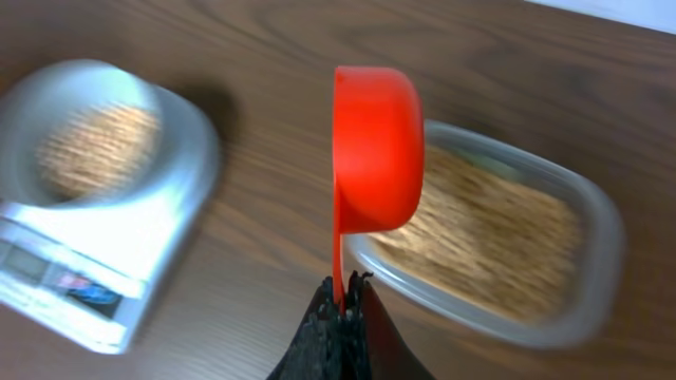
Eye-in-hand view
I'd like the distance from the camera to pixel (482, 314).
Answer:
20.8 centimetres.
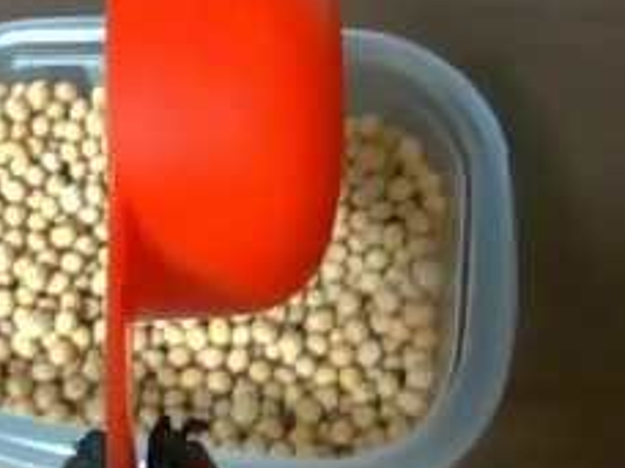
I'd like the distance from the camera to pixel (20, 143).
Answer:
23.4 centimetres.
